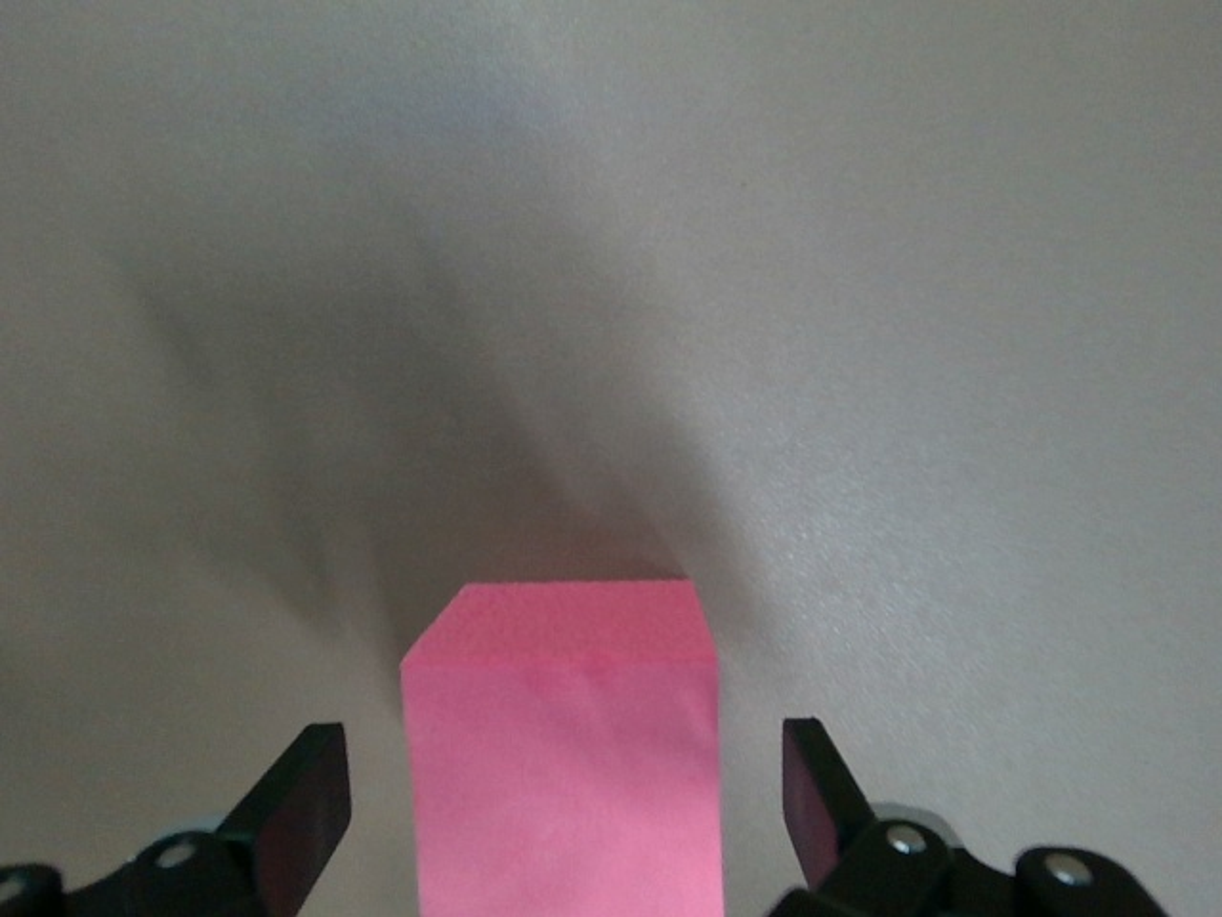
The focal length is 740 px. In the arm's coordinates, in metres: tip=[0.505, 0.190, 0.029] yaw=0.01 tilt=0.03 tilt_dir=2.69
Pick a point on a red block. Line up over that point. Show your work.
Red block: at (566, 747)
Spot straight below the gripper: (567, 730)
Gap right in the image ≈ 0.002 m
Gap up in the image ≈ 0.010 m, ignoring height (the point only appears below the landing spot because of the viewpoint)
Image right, in the arm's axes = (cos(yaw), sin(yaw)) = (cos(0.01), sin(0.01)) = (1.000, 0.010)
Image up, in the arm's axes = (-sin(yaw), cos(yaw)) = (-0.010, 1.000)
Move = gap right · image right + gap up · image up = 0.002 · (1.000, 0.010) + 0.010 · (-0.010, 1.000) = (0.002, 0.010) m
Goal = tip + move = (0.505, 0.190) + (0.002, 0.010) = (0.507, 0.200) m
Distance to move = √(0.002² + 0.010²) = 0.010 m
Already lined up (within 0.02 m)? 0.010 < 0.02, so yes
